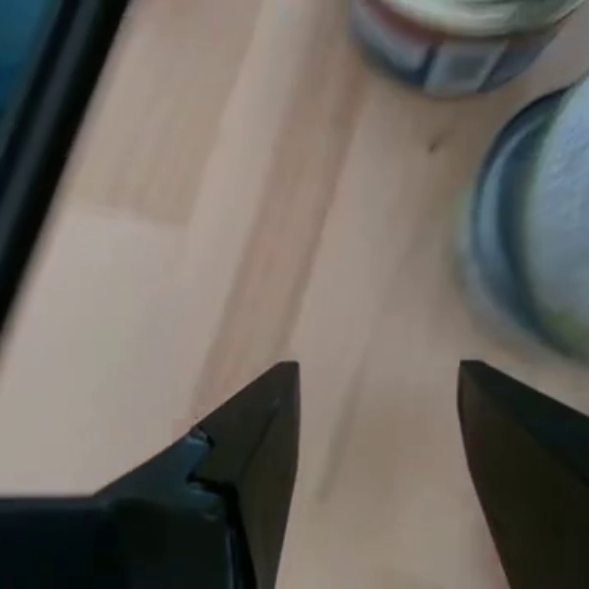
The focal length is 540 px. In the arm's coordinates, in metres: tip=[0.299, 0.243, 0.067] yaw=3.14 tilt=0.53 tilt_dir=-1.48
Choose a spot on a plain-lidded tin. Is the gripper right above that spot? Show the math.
Plain-lidded tin: at (450, 46)
Where the gripper would land: (367, 382)
Offset right in the picture ≈ 0.025 m
Offset up in the picture ≈ 0.098 m
Picture right, in the arm's axes = (cos(yaw), sin(yaw)) = (cos(3.14), sin(3.14)) = (-1.000, 0.002)
Picture up, in the arm's axes = (-sin(yaw), cos(yaw)) = (-0.002, -1.000)
Move = offset right × picture right + offset up × picture up = 0.025 × (-1.000, 0.002) + 0.098 × (-0.002, -1.000) = (-0.025, -0.098) m
Goal = tip + move = (0.299, 0.243) + (-0.025, -0.098) = (0.274, 0.145) m
Distance to move = √((-0.025)² + (-0.098)²) = 0.101 m
Lined up (within 0.02 m)? 0.101 ≥ 0.02, so no
